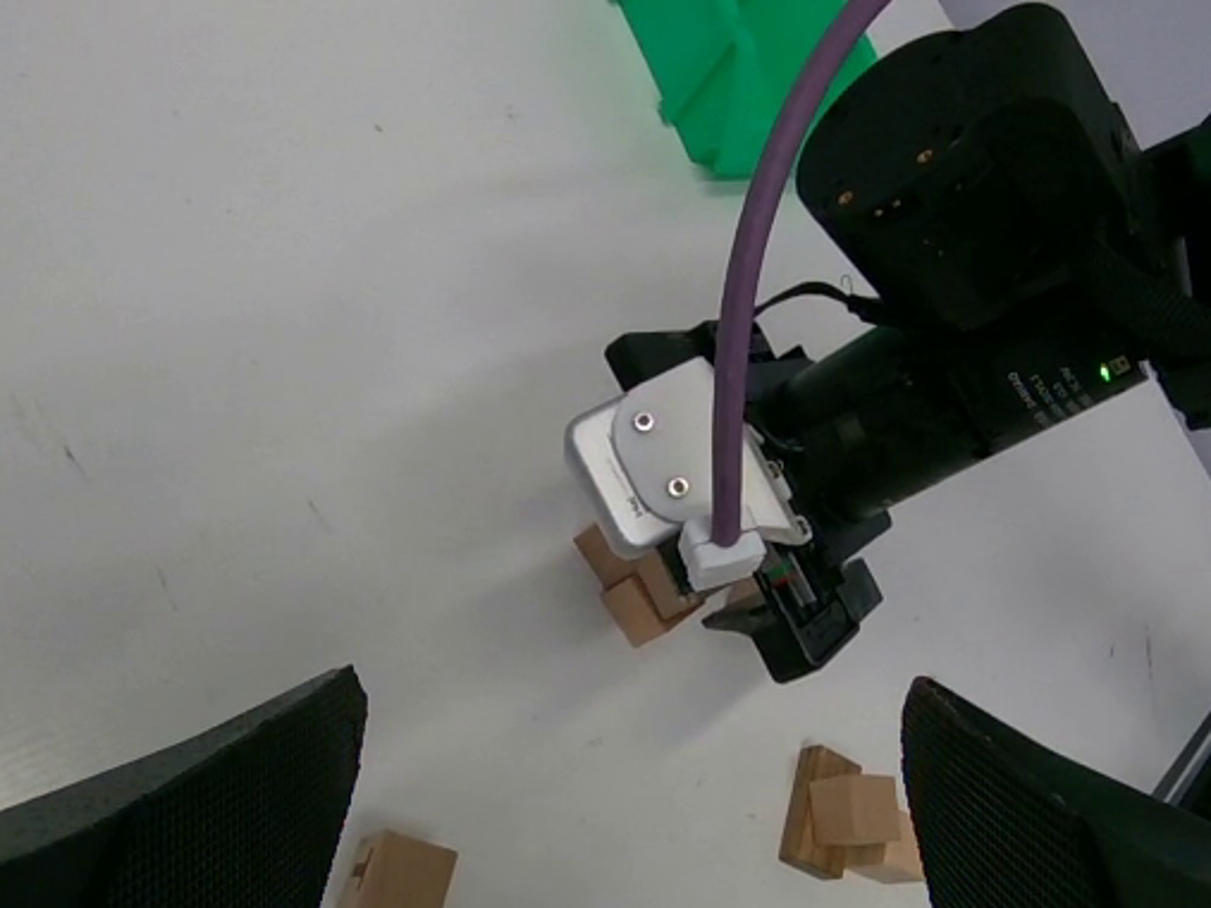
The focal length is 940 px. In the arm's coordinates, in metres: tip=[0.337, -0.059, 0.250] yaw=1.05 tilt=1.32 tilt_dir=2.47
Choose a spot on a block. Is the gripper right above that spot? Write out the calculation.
Block: at (397, 882)
Spot straight below the gripper: (312, 846)
Gap right in the picture ≈ 0.026 m
Gap up in the picture ≈ -0.013 m
Picture right, in the arm's axes = (cos(yaw), sin(yaw)) = (cos(1.05), sin(1.05)) = (0.498, 0.867)
Picture up, in the arm's axes = (-sin(yaw), cos(yaw)) = (-0.867, 0.498)
Move = gap right × picture right + gap up × picture up = 0.026 × (0.498, 0.867) + (-0.013) × (-0.867, 0.498) = (0.024, 0.016) m
Target = tip + move = (0.337, -0.059) + (0.024, 0.016) = (0.361, -0.043) m
Distance to move = √(0.024² + 0.016²) = 0.029 m
Lined up (within 0.02 m)? 0.029 ≥ 0.02, so no
